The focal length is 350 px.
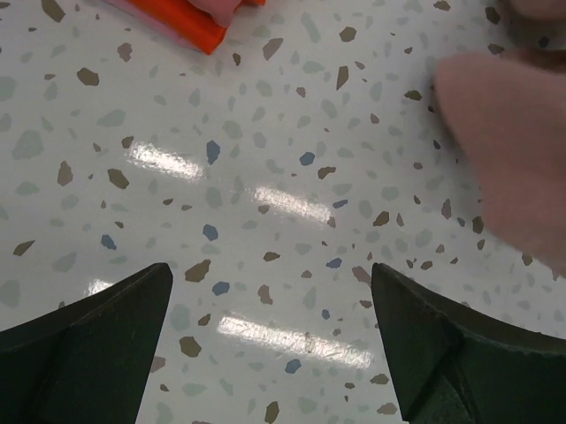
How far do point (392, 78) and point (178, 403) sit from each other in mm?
371

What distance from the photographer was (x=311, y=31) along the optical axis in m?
0.337

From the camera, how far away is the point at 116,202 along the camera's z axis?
11.69 inches

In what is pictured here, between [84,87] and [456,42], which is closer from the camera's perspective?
[84,87]

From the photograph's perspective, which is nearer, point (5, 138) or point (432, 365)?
point (432, 365)

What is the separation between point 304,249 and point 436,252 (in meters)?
0.139

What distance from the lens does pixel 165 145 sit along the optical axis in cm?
30.7

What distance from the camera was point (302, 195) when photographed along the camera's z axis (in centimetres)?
32.8

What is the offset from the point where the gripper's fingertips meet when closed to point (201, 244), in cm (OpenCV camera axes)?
(-7.0, 0.2, 16.1)

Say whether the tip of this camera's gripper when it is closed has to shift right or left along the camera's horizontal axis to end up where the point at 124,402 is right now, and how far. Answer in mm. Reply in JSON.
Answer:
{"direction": "left", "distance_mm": 43}

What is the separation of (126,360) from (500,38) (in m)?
0.462

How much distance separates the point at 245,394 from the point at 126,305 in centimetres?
24.5

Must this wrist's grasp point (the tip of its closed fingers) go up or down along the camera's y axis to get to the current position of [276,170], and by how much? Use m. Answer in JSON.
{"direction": "up", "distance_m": 0.067}

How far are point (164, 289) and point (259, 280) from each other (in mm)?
180

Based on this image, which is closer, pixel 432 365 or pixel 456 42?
pixel 432 365

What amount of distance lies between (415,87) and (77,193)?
33.8cm

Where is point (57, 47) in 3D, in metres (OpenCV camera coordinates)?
(-0.199, -0.144, 0.293)

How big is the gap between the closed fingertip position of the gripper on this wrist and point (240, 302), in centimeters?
17.8

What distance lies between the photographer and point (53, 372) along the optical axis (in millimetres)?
73

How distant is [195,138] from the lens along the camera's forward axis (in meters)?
0.312

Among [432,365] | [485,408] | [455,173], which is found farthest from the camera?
[455,173]

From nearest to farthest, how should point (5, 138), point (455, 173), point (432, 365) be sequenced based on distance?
1. point (432, 365)
2. point (5, 138)
3. point (455, 173)

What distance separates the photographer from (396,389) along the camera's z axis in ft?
0.385

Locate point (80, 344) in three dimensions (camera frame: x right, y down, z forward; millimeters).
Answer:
(-51, 31, 83)

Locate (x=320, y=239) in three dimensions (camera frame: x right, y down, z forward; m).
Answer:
(0.030, 0.024, 0.330)

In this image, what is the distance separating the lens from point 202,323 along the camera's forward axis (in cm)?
30.7

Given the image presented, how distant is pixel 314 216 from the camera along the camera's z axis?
0.330 meters
